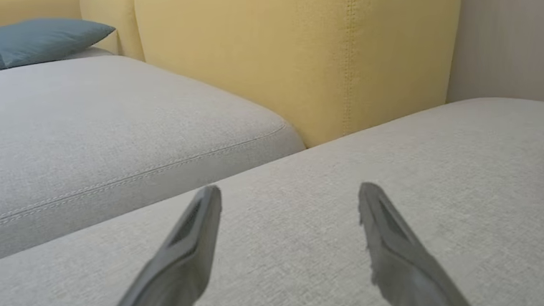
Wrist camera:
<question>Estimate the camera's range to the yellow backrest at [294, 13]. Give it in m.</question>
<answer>0.586</answer>
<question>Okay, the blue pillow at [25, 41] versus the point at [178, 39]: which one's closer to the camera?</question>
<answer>point at [178, 39]</answer>
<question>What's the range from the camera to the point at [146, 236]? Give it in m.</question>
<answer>0.254</answer>
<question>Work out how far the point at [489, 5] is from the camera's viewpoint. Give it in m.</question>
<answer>0.612</answer>
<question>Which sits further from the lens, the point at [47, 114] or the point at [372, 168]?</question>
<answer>point at [47, 114]</answer>
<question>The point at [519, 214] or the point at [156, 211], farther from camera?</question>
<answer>point at [156, 211]</answer>
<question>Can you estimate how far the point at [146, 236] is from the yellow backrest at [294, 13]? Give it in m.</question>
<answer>0.460</answer>
